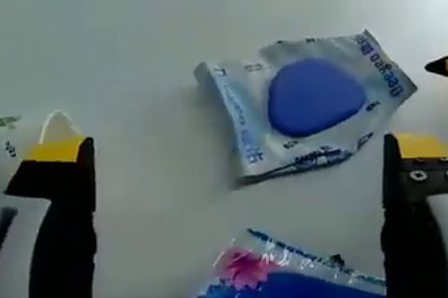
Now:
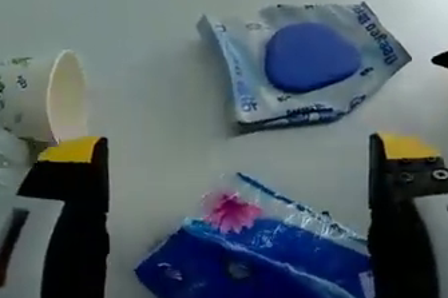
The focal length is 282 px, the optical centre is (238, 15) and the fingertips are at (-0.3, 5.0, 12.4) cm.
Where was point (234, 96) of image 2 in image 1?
[239, 148]
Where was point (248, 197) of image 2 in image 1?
[260, 251]
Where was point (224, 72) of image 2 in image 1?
[225, 121]
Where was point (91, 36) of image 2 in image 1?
[81, 83]
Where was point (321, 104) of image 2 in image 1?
[328, 147]
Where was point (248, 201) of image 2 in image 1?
[260, 255]
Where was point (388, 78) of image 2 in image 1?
[394, 111]
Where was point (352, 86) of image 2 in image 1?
[358, 123]
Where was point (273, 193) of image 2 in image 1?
[285, 245]
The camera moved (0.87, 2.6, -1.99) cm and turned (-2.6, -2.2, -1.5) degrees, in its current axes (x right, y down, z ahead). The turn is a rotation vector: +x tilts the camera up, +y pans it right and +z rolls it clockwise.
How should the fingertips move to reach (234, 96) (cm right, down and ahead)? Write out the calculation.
In image 1: (239, 148)
Lens distortion: too large to triangulate
Depth by eye: about 21.2 cm
Right of the camera: about -0.3 cm
Down from the camera: about 6.3 cm
Offset = (right, down, depth) - fingertips = (-0.3, 6.3, 21.2) - (-0.3, 5.0, 12.4) = (0.0, 1.3, 8.8) cm
Is that point where the fingertips would close? no
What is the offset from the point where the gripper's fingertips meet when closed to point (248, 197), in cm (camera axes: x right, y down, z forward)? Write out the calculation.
In image 1: (260, 251)
Lens distortion: too large to triangulate
Depth by eye: about 16.2 cm
Right of the camera: about 0.7 cm
Down from the camera: about 12.3 cm
Offset = (right, down, depth) - fingertips = (0.7, 12.3, 16.2) - (-0.3, 5.0, 12.4) = (1.0, 7.3, 3.8) cm
Is that point where the fingertips would close? no
